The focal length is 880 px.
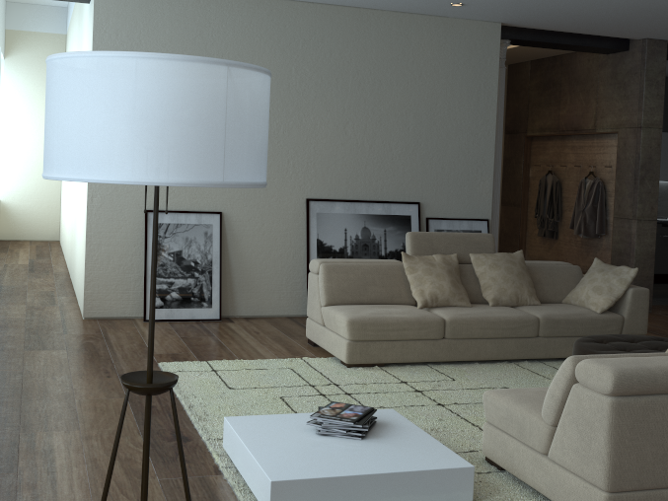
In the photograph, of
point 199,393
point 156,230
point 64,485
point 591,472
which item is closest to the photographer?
point 156,230

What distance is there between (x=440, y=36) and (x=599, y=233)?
3182mm

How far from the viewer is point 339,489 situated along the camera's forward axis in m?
3.60

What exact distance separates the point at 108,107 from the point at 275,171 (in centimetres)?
581

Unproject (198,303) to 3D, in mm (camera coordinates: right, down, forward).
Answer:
(-1225, 475, 7947)

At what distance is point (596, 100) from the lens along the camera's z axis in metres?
10.3

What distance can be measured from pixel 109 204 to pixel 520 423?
483 centimetres

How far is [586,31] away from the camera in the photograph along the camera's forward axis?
9118mm

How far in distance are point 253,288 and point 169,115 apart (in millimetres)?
5895

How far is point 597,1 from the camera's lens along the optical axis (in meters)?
7.58

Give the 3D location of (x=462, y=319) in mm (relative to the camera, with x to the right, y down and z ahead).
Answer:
(948, 504, 6525)

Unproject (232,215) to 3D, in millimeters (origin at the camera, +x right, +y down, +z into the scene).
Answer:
(-946, -327, 8127)

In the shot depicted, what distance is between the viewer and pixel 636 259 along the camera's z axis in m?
9.63

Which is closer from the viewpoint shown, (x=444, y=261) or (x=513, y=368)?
(x=513, y=368)

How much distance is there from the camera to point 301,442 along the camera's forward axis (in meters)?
4.01

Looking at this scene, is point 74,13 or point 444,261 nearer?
point 444,261

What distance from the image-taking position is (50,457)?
165 inches

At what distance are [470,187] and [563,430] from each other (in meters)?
5.37

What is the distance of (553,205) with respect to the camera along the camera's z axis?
1120 centimetres

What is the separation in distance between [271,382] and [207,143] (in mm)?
3482

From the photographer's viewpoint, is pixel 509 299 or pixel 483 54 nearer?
pixel 509 299

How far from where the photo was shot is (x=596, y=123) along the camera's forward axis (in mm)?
10255

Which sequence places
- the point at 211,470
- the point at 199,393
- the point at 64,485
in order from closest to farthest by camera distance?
the point at 64,485, the point at 211,470, the point at 199,393
